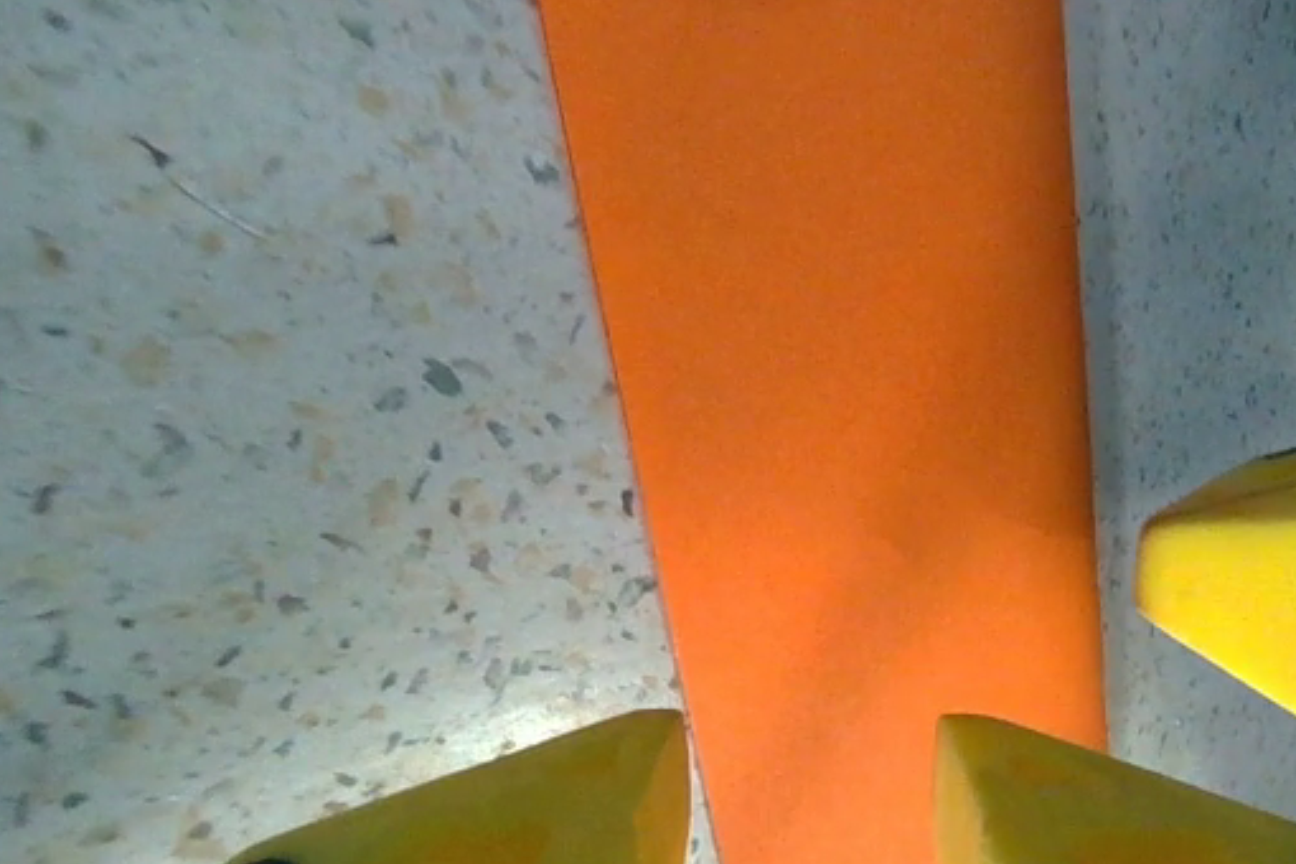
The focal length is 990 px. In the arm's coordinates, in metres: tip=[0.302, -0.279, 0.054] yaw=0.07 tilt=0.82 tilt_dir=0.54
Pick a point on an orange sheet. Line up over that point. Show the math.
Orange sheet: at (809, 80)
Going straight down, the gripper lands at: (574, 643)
Gap right in the picture ≈ 0.038 m
Gap up in the picture ≈ 0.074 m
Picture right, in the arm's axes = (cos(yaw), sin(yaw)) = (cos(0.07), sin(0.07)) = (0.998, 0.070)
Picture up, in the arm's axes = (-sin(yaw), cos(yaw)) = (-0.070, 0.998)
Move = gap right * picture right + gap up * picture up = 0.038 * (0.998, 0.070) + 0.074 * (-0.070, 0.998) = (0.033, 0.077) m
Goal = tip + move = (0.302, -0.279) + (0.033, 0.077) = (0.335, -0.202) m
Distance to move = sqrt(0.033^2 + 0.077^2) = 0.084 m
Lined up before moving (within 0.02 m)? 0.084 >= 0.02, so no
